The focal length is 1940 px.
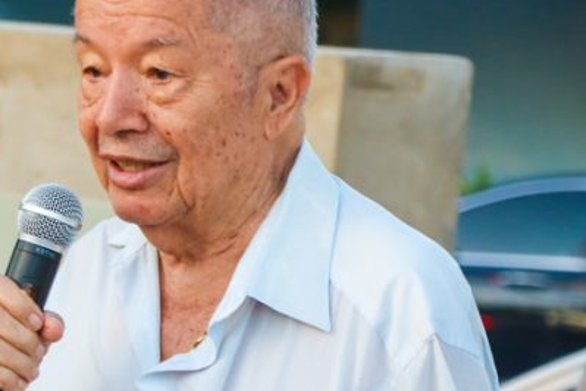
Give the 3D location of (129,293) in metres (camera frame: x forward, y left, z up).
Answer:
(2.45, 0.21, -0.12)

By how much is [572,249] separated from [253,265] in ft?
22.9

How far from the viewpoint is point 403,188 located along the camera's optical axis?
12.5 feet

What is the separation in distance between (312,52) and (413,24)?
38.1 feet

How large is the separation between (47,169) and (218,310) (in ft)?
5.69

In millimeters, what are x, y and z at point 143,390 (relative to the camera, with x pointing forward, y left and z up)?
(2264, 175, -228)

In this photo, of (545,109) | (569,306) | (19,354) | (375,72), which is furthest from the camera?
(545,109)

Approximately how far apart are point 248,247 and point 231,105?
0.62ft

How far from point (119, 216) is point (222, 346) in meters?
0.20

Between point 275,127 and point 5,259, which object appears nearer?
point 275,127

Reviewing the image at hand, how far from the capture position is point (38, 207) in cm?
236

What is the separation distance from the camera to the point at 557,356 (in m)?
8.17

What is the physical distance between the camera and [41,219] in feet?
7.73

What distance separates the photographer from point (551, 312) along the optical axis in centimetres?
841

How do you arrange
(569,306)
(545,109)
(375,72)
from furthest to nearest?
(545,109)
(569,306)
(375,72)

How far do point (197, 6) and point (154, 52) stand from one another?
72mm

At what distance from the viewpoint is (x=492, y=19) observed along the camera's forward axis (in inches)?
545

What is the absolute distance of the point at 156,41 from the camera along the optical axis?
2.23 metres

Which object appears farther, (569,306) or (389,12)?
(389,12)

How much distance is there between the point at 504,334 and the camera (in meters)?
8.20

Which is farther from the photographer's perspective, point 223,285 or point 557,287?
point 557,287

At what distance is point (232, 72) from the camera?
7.42 feet

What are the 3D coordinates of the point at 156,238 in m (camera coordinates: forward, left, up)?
(2.35, 0.17, -0.05)
